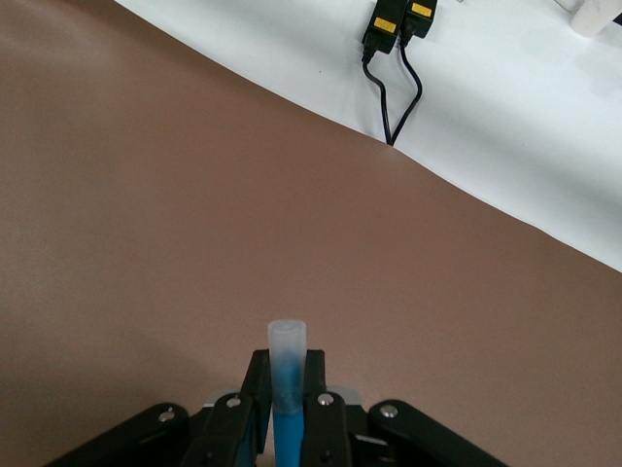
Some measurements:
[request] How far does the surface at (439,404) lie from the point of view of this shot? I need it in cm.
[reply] 33.4 centimetres.
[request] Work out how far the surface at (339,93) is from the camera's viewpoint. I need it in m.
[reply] 0.489 metres.
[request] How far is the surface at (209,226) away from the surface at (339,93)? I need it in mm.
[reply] 254 millimetres.
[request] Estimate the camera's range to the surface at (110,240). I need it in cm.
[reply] 33.7 centimetres.
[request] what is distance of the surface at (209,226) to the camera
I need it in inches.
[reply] 14.3 inches.
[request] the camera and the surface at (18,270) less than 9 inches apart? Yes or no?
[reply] No.
